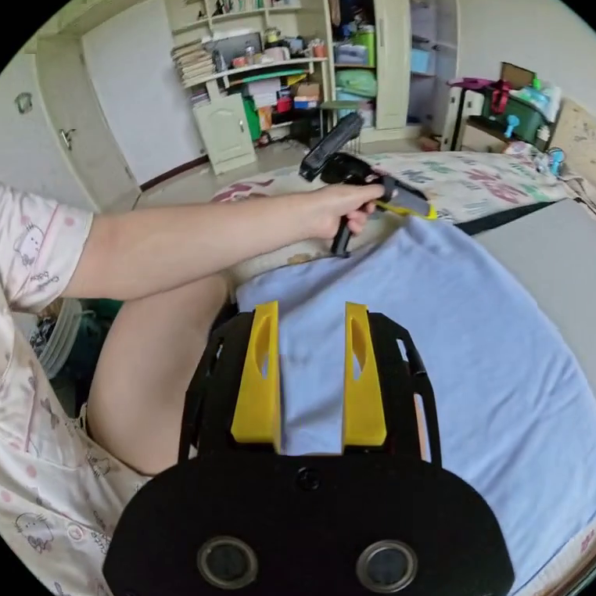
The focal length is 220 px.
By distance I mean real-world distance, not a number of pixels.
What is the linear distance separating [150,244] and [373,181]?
301 mm

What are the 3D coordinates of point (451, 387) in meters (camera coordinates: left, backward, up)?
(-0.164, -0.189, -0.095)

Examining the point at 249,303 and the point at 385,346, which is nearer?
the point at 385,346

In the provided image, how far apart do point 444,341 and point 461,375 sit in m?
0.046

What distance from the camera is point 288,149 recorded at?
2.128 meters

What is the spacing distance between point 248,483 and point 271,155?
257.2 cm

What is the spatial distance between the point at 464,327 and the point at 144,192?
126.33 inches

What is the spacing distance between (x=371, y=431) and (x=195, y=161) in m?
2.982

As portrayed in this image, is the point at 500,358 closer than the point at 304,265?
Yes

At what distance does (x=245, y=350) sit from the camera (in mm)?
89

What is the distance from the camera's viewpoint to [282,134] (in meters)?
2.217

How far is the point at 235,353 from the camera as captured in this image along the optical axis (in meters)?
0.087

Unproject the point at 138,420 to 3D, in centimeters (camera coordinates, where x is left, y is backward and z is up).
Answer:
(22.4, -23.2, -16.3)

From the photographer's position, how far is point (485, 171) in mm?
561

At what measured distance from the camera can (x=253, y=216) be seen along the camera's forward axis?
24.6cm

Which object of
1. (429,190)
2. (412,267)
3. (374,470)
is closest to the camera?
(374,470)

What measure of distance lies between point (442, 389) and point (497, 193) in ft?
2.192

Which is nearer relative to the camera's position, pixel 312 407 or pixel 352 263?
pixel 312 407

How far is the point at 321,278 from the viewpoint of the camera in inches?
12.34

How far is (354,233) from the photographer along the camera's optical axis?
31.7 cm

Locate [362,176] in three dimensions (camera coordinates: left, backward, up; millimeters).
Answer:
(-92, -292, 181)

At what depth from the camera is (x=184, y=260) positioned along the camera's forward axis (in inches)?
9.17

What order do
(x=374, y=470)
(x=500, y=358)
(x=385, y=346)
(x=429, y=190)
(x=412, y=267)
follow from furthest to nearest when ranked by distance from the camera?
(x=429, y=190) > (x=412, y=267) > (x=500, y=358) > (x=385, y=346) > (x=374, y=470)
